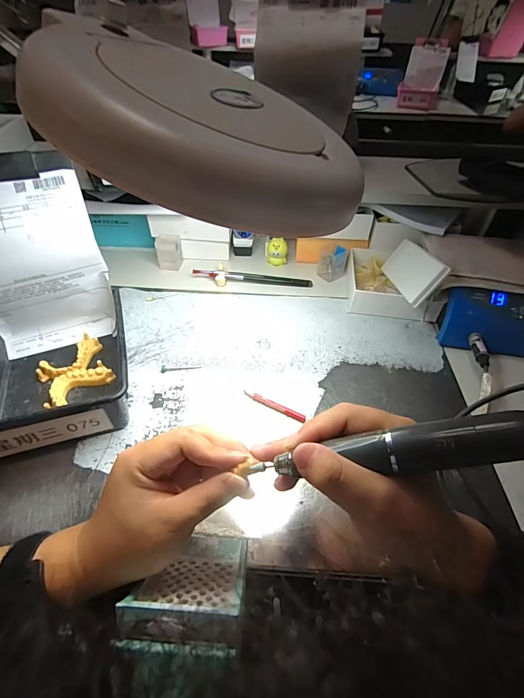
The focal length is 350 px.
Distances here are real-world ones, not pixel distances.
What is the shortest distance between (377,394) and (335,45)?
0.470 m

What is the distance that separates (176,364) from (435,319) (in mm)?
369

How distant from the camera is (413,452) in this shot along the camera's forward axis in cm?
19.6

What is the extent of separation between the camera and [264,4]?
19.24 inches

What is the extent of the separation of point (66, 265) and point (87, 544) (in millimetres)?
304

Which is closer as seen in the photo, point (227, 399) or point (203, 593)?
point (203, 593)

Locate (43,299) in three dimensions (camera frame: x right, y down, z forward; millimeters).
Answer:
(-264, -60, 420)

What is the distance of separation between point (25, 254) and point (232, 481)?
0.340 meters

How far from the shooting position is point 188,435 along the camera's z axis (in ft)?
0.784

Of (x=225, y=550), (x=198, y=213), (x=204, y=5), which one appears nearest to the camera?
(x=198, y=213)

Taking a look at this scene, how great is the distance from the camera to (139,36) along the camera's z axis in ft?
0.847

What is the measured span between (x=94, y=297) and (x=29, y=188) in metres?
0.132

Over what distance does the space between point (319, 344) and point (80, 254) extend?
31.1 cm

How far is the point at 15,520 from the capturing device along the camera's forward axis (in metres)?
0.310

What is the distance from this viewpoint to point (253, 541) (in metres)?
0.300

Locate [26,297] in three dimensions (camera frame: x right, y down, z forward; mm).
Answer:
(-277, -61, 409)

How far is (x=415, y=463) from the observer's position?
0.652 feet

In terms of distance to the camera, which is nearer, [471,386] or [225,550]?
[225,550]

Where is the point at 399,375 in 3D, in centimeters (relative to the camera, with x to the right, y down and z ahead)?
(17.3, 3.3, 43.5)

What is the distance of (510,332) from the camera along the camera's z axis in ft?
1.479

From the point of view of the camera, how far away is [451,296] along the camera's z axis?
45.4cm

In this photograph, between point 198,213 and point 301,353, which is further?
point 301,353

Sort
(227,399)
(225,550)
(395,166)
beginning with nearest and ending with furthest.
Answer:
(225,550), (227,399), (395,166)
